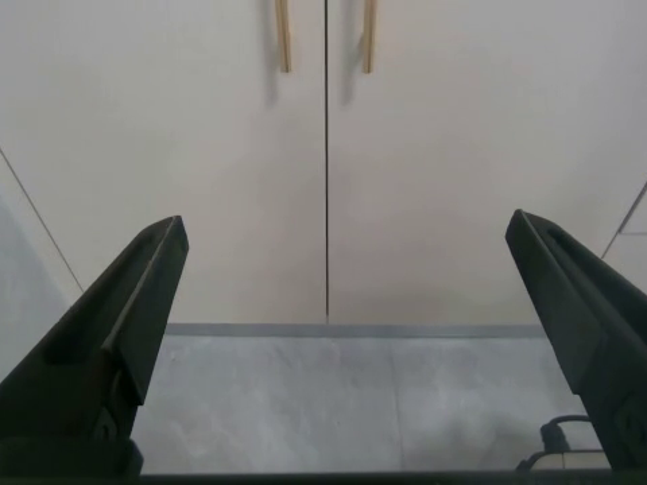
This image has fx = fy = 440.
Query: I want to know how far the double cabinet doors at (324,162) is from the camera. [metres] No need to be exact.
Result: about 0.48 m
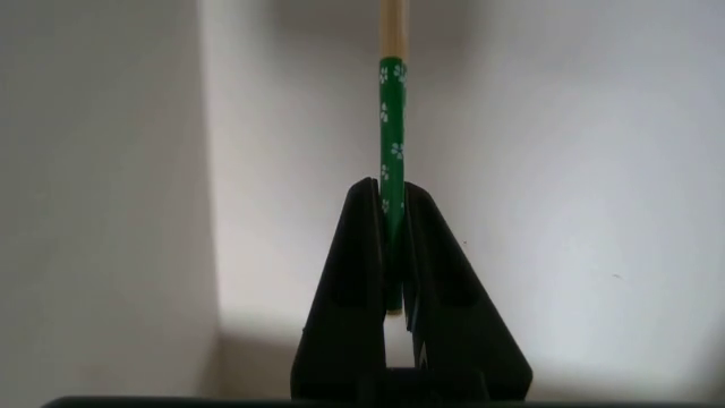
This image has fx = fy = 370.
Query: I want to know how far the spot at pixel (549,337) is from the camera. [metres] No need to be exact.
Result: about 0.23 m
